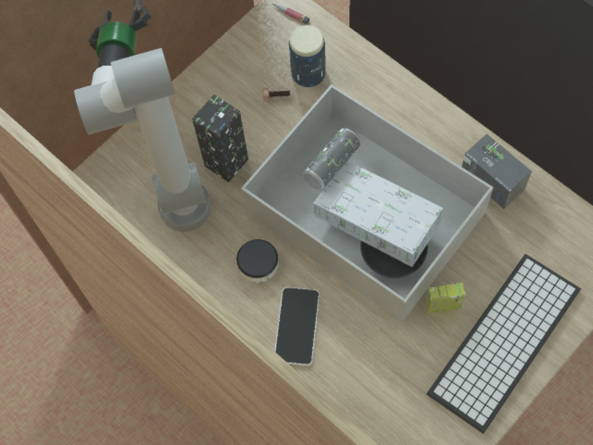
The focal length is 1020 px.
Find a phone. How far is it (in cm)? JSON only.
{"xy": [297, 325], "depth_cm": 202.9}
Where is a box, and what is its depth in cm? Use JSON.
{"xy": [378, 212], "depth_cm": 202.3}
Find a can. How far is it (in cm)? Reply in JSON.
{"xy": [258, 260], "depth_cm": 206.0}
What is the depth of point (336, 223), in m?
2.058
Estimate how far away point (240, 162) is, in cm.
216.4
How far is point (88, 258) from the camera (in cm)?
200.1
